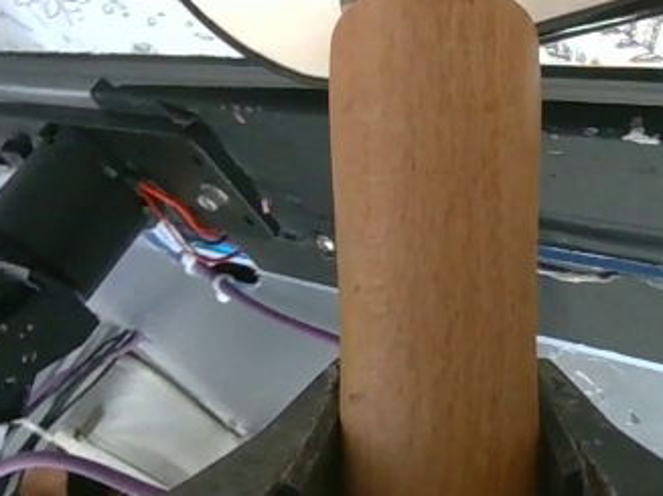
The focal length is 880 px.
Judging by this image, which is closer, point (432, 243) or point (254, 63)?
point (432, 243)

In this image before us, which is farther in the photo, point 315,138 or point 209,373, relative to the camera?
point 209,373

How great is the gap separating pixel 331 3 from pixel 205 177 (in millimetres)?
159

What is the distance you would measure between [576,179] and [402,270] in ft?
0.518

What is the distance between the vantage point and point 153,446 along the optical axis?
2.949 feet

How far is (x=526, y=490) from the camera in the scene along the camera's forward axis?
0.369 feet

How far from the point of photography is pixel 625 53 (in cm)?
20.7

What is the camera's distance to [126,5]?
1.066 ft

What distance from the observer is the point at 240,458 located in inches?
3.96

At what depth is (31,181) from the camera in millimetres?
419

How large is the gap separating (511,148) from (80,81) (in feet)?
1.086

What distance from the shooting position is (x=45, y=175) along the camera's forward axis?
1.375 feet

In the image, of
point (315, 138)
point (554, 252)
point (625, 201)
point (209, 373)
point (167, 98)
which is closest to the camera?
point (625, 201)

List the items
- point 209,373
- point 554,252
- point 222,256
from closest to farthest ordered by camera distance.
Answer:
1. point 554,252
2. point 222,256
3. point 209,373

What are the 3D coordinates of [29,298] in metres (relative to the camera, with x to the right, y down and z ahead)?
(-0.126, 0.022, 0.391)

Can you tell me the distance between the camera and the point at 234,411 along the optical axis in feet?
2.794

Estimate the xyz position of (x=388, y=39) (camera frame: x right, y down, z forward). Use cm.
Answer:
(0.8, -2.8, 11.9)

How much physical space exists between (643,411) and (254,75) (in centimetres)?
21.1

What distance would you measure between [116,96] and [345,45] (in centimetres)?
28.8

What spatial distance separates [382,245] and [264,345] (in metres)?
0.488

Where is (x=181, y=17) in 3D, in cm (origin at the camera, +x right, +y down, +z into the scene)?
(-5.0, -7.9, 31.1)

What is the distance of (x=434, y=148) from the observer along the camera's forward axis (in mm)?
116

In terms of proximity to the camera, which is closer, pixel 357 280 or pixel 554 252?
pixel 357 280
